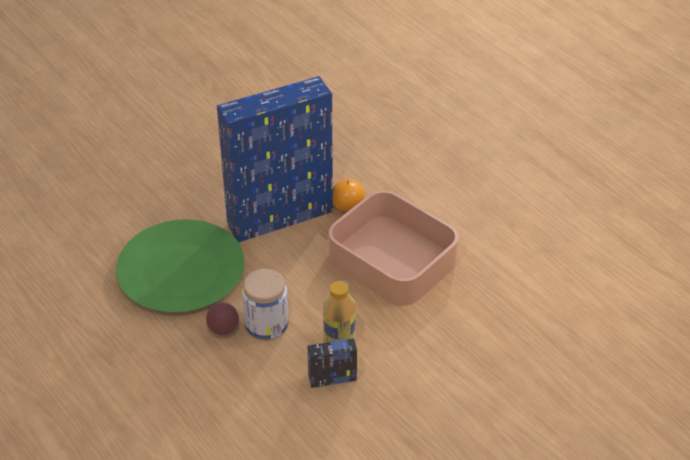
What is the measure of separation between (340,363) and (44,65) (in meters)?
1.082

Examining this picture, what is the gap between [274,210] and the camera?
2.316m

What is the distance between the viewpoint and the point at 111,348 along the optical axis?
2148 mm

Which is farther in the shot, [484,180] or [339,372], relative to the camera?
[484,180]

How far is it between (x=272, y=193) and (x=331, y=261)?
0.163 metres

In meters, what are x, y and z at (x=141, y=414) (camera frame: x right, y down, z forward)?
(-0.332, 0.302, 2.050)

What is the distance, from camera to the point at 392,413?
205.2 cm

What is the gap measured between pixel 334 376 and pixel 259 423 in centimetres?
14.8

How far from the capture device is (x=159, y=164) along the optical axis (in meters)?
2.483

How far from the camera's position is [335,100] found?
103.49 inches

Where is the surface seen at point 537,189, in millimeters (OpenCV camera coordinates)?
(375, -79, 2436)

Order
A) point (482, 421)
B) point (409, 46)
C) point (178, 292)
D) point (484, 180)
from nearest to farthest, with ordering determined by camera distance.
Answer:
point (482, 421) < point (178, 292) < point (484, 180) < point (409, 46)

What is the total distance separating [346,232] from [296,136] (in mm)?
217

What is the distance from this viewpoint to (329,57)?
273.4 cm

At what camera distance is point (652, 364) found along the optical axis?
6.980 ft

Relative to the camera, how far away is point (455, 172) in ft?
8.100

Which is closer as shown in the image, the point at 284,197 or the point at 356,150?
the point at 284,197

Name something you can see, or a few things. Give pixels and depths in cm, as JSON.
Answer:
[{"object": "box", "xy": [277, 157], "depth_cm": 222.9}]
